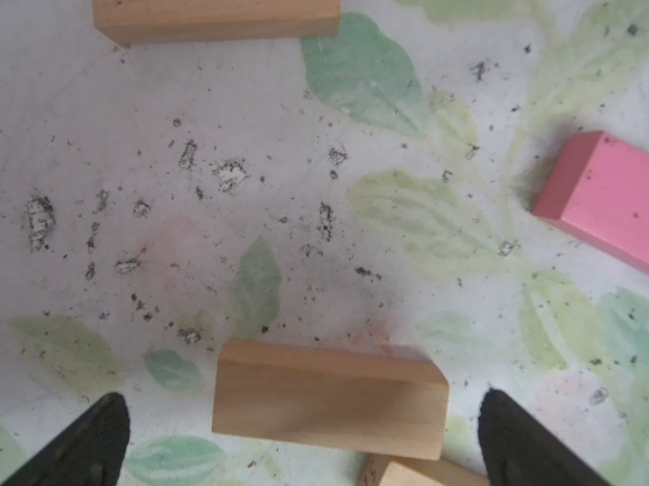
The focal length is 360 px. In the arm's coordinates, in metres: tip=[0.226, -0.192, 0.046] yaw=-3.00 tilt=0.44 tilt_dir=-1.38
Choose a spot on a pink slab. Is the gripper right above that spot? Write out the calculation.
Pink slab: at (628, 204)
Going straight down, the gripper lands at: (304, 375)
Gap right in the picture ≈ 0.099 m
Gap up in the picture ≈ 0.052 m
Picture right, in the arm's axes = (cos(yaw), sin(yaw)) = (cos(-3.00), sin(-3.00)) = (-0.990, -0.141)
Picture up, in the arm's axes = (-sin(yaw), cos(yaw)) = (0.141, -0.990)
Move = gap right · picture right + gap up · picture up = 0.099 · (-0.990, -0.141) + 0.052 · (0.141, -0.990) = (-0.091, -0.065) m
Target = tip + move = (0.226, -0.192) + (-0.091, -0.065) = (0.135, -0.257) m
Distance to move = √((-0.091)² + (-0.065)²) = 0.112 m
Lined up (within 0.02 m)? 0.112 ≥ 0.02, so no
